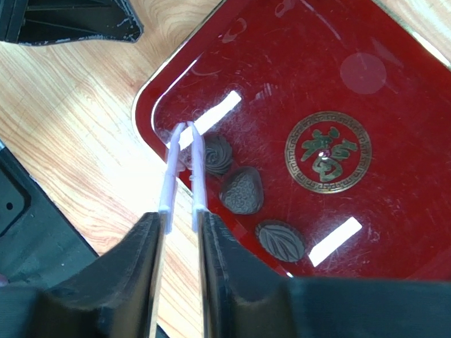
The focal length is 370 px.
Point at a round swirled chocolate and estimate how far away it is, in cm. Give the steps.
Location: (218, 156)
Edges: (218, 135), (218, 175)
Span in pixels = 175 - 135 = 40 px
Actual span ~ 2.9 cm
Distance = focal length * actual span / span in pixels = 370 * 2.9 / 40 = 26.8 cm
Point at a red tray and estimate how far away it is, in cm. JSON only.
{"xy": [299, 64], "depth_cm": 25.0}
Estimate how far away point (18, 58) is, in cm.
30.1
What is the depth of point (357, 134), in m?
0.24
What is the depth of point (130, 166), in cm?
28.4
